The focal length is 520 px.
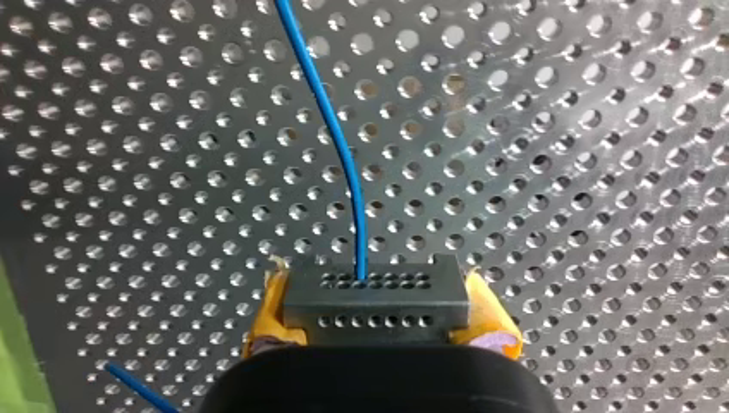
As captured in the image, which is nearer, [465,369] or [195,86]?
[465,369]

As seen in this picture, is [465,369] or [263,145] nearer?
[465,369]

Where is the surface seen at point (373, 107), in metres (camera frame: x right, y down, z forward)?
(0.003, -0.053, 0.243)

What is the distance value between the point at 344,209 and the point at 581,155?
0.118 metres

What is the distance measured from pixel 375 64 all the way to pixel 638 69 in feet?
0.376

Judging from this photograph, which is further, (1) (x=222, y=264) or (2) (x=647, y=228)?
(1) (x=222, y=264)

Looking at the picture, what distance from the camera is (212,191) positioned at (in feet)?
0.885

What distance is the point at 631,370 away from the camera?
291mm

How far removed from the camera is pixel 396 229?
0.271 m

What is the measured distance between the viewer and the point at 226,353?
0.316m

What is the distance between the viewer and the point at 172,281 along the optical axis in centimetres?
30.0

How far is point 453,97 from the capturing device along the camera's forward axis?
0.238 meters

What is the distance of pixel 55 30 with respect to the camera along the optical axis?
0.243m

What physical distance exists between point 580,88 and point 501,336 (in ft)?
0.513

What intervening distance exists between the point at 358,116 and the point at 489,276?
11.0 cm

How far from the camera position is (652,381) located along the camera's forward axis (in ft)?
0.967

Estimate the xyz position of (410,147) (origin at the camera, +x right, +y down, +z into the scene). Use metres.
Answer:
(0.021, -0.036, 0.249)

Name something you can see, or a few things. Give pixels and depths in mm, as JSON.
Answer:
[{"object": "connector", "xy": [375, 288], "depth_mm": 123}]
